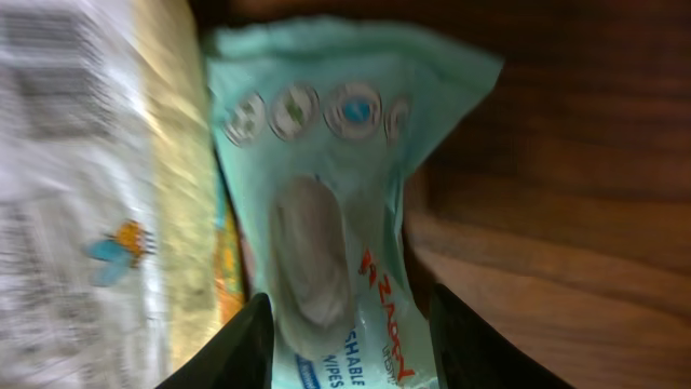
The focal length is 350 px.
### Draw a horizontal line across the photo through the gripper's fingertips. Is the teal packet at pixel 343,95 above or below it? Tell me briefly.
In the photo, the teal packet at pixel 343,95 is above the gripper's fingertips.

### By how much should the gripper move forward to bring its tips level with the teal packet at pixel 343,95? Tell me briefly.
About 16 mm along the axis.

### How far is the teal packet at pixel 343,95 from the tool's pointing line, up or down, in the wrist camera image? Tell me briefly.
Offset is 57 mm up.

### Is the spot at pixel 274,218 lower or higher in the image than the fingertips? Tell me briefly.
In the image, the spot at pixel 274,218 appears higher than the fingertips.

